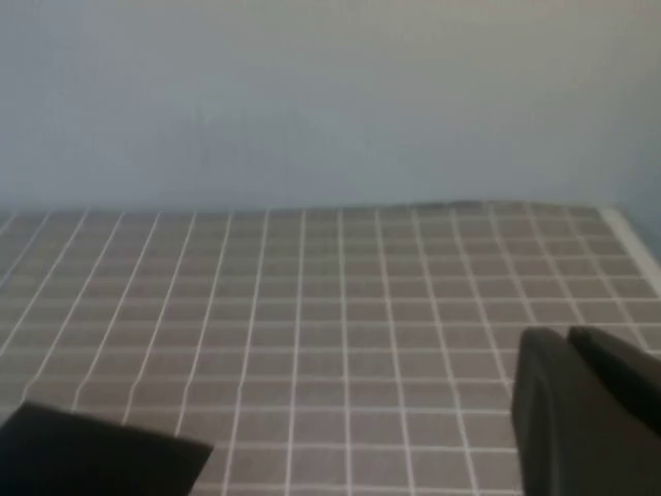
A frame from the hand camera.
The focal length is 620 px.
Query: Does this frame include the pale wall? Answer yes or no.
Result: yes
